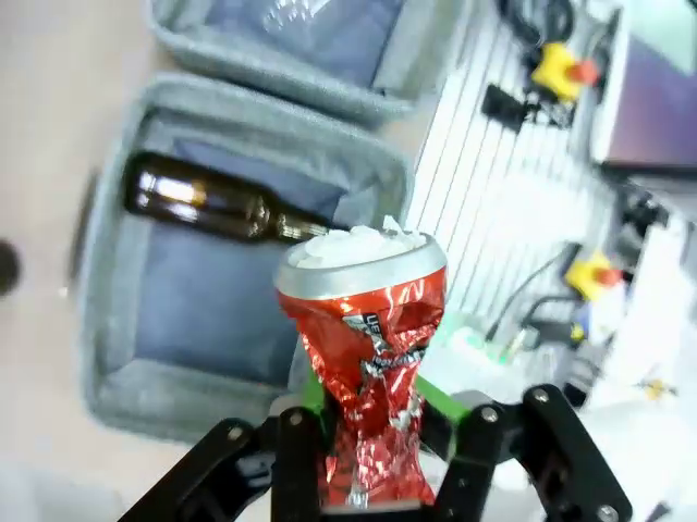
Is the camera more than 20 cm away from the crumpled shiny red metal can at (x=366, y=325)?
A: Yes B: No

B

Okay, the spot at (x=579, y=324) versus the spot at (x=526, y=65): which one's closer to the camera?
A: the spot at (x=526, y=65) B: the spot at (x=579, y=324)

A

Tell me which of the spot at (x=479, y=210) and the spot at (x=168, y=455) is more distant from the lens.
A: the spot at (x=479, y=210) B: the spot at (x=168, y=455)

A

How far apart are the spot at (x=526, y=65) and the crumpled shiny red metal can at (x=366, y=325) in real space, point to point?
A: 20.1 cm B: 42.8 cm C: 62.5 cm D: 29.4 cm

C

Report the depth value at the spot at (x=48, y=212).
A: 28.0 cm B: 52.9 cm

A

